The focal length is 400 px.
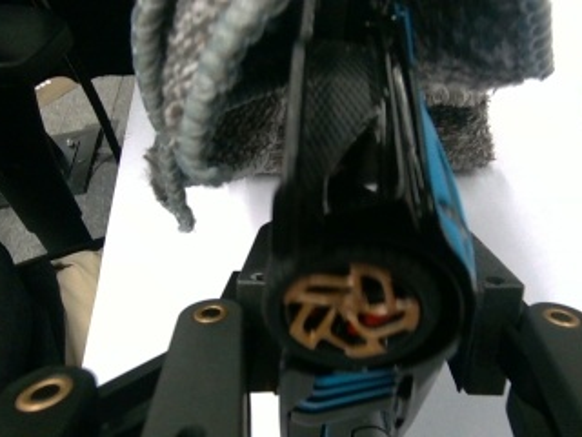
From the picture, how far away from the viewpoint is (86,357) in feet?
0.628

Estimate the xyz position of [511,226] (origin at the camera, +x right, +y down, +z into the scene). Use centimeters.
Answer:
(11.5, 0.4, 19.7)

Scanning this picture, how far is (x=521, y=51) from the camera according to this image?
0.071 meters

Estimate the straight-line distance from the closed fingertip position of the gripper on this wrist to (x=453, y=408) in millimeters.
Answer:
94

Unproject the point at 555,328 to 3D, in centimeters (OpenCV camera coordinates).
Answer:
(4.3, 1.8, 6.1)

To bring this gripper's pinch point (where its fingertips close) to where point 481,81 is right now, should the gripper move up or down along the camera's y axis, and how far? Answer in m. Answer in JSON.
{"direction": "up", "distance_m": 0.037}

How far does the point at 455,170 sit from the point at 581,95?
0.371ft

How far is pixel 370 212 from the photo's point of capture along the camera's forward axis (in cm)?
6.0

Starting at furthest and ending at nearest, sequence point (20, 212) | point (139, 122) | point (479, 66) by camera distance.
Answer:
point (20, 212) > point (139, 122) > point (479, 66)

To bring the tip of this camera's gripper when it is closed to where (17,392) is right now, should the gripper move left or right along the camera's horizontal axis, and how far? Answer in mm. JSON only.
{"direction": "left", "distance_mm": 55}

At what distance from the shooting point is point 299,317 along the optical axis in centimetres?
6.4

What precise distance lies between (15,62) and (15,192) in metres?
0.188

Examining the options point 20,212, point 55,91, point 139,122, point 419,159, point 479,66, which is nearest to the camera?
point 419,159

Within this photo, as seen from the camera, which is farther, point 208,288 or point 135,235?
point 135,235

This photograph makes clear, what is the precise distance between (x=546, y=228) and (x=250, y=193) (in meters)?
0.163

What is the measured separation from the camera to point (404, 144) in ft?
0.197

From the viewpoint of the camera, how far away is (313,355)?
67 mm

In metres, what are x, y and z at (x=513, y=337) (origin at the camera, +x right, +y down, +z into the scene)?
(0.039, 0.021, 0.066)

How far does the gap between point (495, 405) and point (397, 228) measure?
13.4 cm

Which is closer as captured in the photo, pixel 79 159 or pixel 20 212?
pixel 20 212

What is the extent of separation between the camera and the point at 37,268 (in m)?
0.358

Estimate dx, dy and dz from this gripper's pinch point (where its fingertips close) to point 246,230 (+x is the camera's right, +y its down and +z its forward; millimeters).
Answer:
(-42, 0, 112)

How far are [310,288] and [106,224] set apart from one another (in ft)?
3.989

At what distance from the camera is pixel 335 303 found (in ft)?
0.205

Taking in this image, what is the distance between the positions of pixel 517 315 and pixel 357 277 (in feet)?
0.108

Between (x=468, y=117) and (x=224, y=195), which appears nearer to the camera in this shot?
(x=468, y=117)

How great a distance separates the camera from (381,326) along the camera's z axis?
0.064 meters
